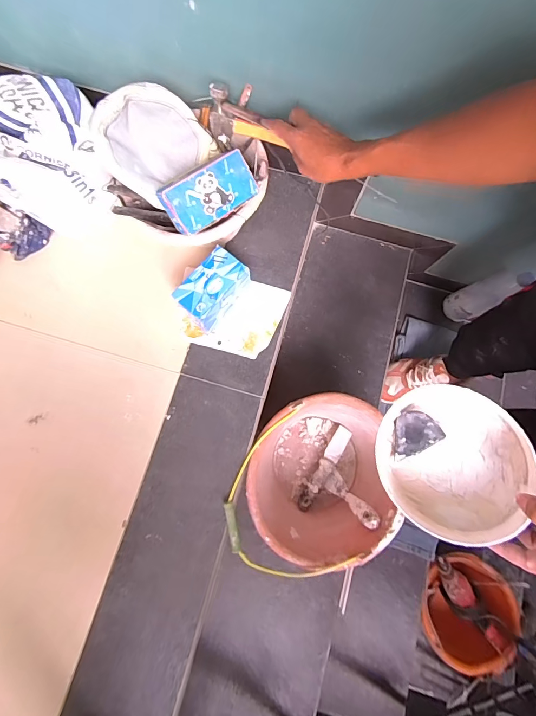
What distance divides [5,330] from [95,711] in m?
0.617

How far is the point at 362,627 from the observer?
3.557ft

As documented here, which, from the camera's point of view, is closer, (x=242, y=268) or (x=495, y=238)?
(x=242, y=268)

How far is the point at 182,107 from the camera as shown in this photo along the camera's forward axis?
52.3 cm

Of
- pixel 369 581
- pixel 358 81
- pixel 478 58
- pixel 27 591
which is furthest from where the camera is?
pixel 369 581

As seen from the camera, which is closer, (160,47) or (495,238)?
(160,47)

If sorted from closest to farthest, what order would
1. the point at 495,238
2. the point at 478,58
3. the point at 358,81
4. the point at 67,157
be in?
the point at 478,58, the point at 358,81, the point at 67,157, the point at 495,238

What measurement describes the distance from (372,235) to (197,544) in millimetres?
782

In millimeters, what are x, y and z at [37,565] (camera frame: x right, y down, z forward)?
(-367, 310, 689)

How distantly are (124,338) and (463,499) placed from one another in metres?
0.613

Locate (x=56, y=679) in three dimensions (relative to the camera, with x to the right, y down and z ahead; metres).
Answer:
(-0.316, 0.459, 0.681)

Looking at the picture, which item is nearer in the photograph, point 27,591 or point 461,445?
point 461,445

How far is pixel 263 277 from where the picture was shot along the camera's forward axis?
2.421 ft

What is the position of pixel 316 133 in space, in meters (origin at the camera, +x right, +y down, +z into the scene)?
(0.068, -0.320, 0.465)

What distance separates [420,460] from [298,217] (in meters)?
0.508

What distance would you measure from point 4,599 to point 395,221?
1024 millimetres

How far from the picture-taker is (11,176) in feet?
1.878

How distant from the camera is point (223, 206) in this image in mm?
550

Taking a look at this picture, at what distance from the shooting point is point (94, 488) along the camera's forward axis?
70.4 centimetres

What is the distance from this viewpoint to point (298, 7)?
1.340 feet

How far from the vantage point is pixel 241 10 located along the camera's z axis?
0.428 meters

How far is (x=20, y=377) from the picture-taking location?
28.49 inches

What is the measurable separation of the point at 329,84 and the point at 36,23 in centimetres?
50.7
